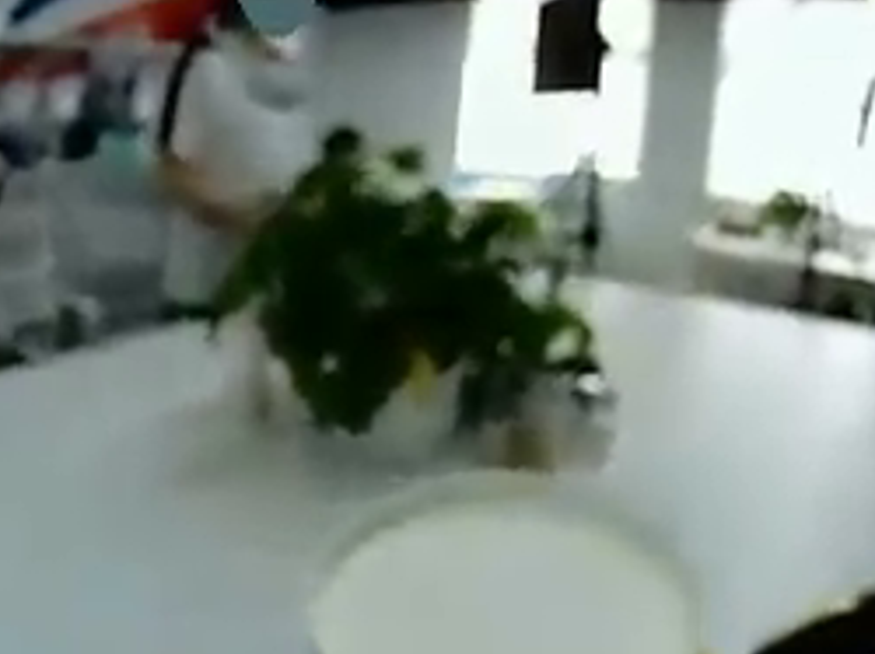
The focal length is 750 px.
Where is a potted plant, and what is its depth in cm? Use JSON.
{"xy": [390, 295], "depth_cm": 65.9}
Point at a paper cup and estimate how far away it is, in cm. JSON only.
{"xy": [505, 627], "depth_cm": 9.0}
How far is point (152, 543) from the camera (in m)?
0.584
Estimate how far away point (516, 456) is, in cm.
77.9
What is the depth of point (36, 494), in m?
0.629
